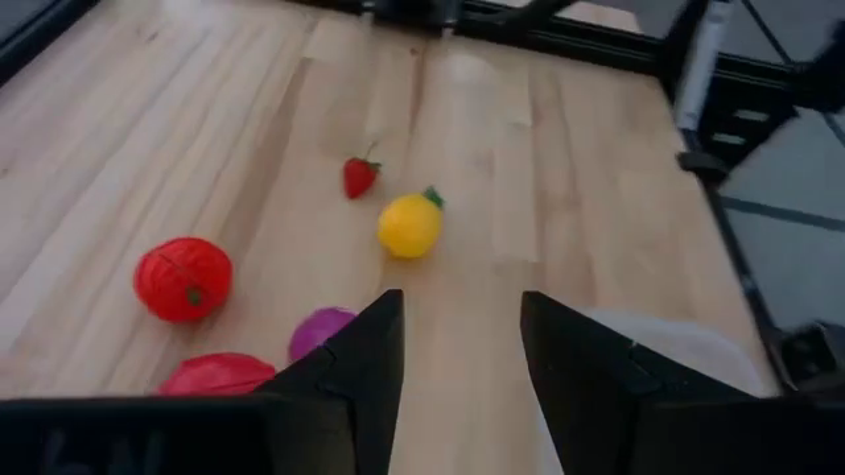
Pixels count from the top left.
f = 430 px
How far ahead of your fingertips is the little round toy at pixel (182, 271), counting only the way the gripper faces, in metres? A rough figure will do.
0.15
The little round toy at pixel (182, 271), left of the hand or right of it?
left
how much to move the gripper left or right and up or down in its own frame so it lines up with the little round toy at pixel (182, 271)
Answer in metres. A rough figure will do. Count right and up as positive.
[-0.17, -0.06]
